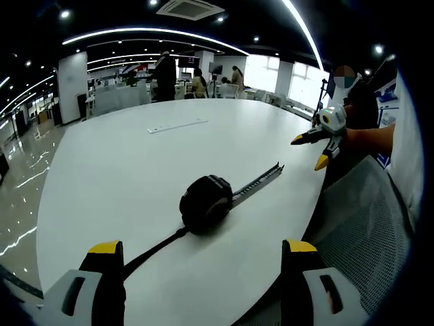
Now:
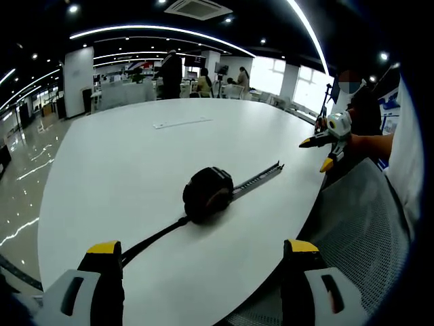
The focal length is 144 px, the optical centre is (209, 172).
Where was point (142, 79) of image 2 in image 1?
[136, 82]
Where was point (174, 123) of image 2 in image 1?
[169, 127]
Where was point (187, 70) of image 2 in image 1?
[181, 71]
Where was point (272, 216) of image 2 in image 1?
[274, 221]
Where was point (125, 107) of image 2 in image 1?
[119, 112]
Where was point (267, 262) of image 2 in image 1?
[270, 269]
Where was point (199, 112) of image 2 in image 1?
[195, 114]
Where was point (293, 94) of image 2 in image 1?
[288, 91]
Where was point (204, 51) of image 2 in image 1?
[197, 52]
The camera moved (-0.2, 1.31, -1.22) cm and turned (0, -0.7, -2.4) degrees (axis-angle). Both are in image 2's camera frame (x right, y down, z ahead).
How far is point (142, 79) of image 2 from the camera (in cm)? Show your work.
In image 1: (136, 82)
Lens distortion: too large to triangulate
Estimated depth ≈ 283.4 cm
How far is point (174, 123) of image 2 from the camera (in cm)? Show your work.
In image 1: (169, 127)
Lens distortion: small
With the camera's turn undone = (169, 127) rotated by (0, 0.7, 2.4) degrees = (173, 126)
Disparity in y = 126 − 123 = 3 px, too small to triangulate
Estimated depth ≈ 59.5 cm
